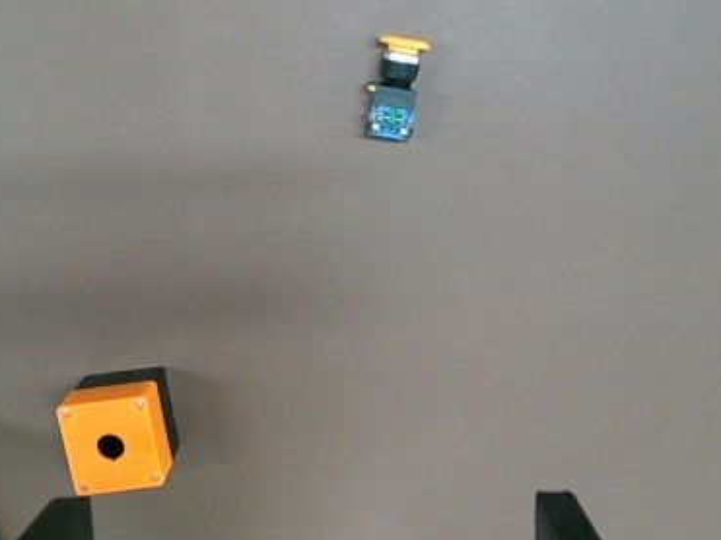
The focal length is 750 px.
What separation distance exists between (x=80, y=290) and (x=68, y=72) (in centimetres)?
17.8

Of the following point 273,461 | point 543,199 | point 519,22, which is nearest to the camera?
point 519,22

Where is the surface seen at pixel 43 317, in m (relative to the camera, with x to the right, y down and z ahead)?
(-0.266, 0.039, 0.633)

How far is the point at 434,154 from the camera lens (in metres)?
0.605

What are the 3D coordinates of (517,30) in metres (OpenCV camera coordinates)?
(0.124, -0.189, 0.581)

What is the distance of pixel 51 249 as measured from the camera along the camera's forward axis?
0.619 m

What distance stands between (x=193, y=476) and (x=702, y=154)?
0.514 m

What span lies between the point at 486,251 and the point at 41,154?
1.214ft

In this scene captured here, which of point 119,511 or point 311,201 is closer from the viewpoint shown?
point 311,201

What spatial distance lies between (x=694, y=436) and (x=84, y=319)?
542 millimetres

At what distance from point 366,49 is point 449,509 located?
0.411m

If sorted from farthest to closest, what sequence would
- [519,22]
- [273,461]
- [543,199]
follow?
1. [273,461]
2. [543,199]
3. [519,22]

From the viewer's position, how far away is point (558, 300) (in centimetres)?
63.9

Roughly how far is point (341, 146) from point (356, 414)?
233 millimetres

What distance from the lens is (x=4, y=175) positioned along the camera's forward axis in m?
0.602

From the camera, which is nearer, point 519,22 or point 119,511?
point 519,22

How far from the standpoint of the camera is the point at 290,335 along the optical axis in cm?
64.2

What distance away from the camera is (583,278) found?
2.080 ft

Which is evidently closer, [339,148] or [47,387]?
[339,148]

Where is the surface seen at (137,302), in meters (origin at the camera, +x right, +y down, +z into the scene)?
(-0.187, 0.026, 0.632)

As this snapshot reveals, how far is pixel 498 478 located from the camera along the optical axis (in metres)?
0.681

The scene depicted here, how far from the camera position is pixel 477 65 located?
588 mm

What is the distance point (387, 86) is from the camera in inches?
22.64
